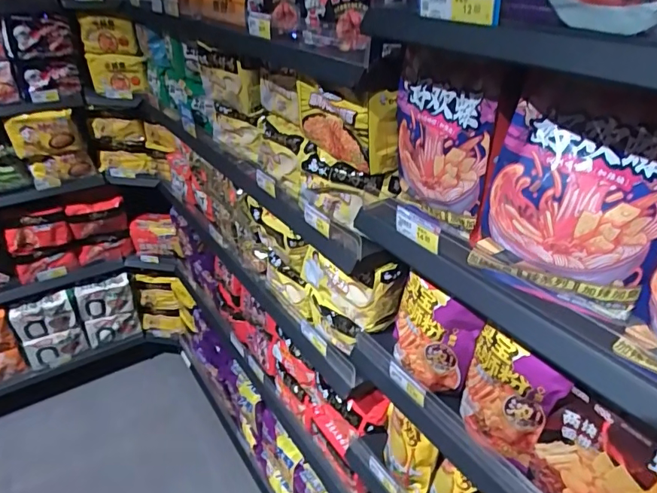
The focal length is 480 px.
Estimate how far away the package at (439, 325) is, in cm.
70.9
